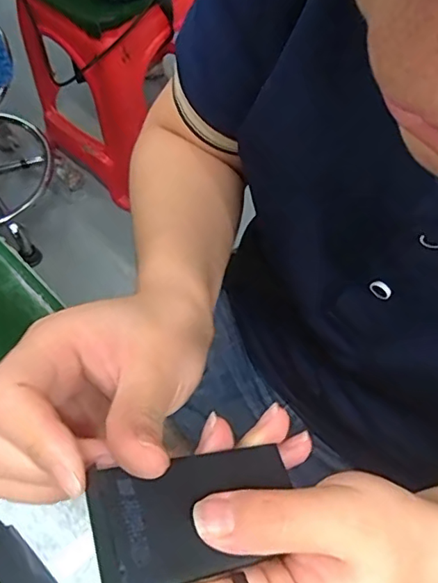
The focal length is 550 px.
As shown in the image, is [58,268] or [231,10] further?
[58,268]

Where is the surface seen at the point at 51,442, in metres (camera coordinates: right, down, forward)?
(-0.051, 0.046, 0.168)

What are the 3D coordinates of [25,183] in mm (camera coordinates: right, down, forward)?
(-421, -234, 1178)

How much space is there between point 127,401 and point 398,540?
10.3 cm

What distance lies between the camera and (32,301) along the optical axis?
303 mm

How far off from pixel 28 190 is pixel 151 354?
3.501 feet

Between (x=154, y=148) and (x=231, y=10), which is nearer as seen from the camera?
(x=231, y=10)

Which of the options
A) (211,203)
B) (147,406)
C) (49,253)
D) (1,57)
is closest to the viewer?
(147,406)

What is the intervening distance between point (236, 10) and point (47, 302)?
0.590 feet

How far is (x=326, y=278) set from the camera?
1.029ft

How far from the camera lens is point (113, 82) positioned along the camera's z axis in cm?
95.2

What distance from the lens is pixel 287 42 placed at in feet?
0.811

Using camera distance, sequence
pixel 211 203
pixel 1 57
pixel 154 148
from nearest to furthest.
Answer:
pixel 211 203 → pixel 154 148 → pixel 1 57

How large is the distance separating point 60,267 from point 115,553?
44.19 inches

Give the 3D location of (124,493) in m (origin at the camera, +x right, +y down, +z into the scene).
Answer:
(-0.030, 0.064, 0.172)

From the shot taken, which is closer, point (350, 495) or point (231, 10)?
point (350, 495)

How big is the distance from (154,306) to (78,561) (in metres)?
0.122

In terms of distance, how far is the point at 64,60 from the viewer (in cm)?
116.2

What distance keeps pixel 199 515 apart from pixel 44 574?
0.112 m

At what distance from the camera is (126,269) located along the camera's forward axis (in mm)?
1322

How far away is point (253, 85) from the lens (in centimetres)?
27.6

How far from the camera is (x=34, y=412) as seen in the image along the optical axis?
6.75 inches

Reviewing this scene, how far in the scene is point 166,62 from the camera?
1.346 metres
